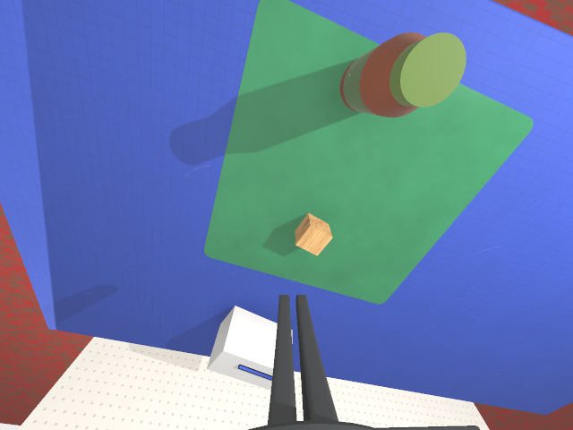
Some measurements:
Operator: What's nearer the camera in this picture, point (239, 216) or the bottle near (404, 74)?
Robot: bottle near (404, 74)
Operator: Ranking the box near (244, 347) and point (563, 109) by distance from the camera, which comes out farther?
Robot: box near (244, 347)
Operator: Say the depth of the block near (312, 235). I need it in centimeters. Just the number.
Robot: 24.2
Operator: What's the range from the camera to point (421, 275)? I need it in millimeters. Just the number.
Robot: 310
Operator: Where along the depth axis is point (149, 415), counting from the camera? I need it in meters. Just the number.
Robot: 0.450
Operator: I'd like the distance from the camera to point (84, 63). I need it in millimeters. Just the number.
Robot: 195
